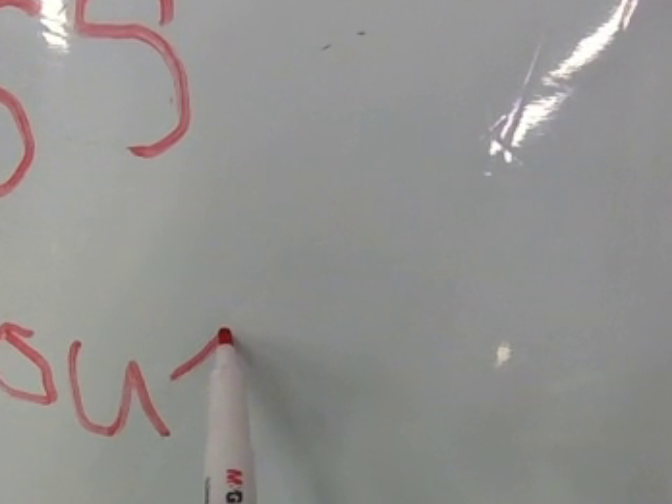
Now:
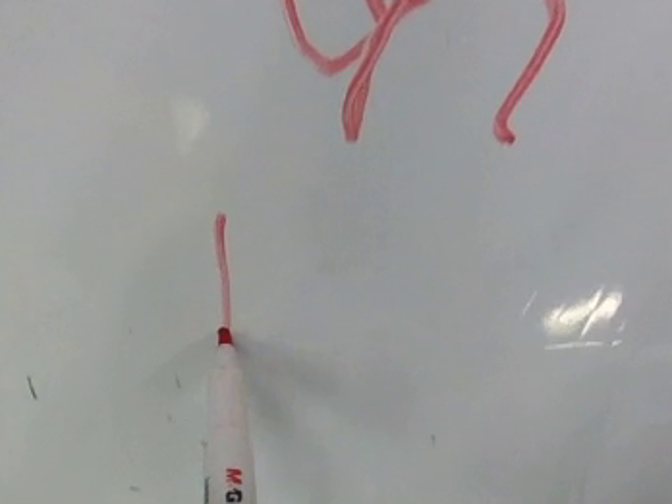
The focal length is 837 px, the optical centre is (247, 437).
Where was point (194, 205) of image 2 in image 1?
out of view
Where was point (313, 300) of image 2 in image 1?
out of view
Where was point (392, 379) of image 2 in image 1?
out of view
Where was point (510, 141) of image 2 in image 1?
out of view
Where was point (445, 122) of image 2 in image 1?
out of view
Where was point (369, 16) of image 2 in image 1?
out of view
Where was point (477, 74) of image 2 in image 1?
out of view
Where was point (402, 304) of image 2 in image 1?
out of view
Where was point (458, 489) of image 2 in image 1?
out of view
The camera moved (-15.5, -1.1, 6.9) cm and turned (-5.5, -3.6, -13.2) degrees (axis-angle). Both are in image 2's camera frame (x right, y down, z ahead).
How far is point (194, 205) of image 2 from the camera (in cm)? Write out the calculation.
Same point in image 1: out of view, so can't triangulate
Estimated depth ≈ 17.4 cm
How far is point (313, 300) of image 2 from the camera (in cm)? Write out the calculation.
Same point in image 1: out of view, so can't triangulate
Estimated depth ≈ 17.7 cm
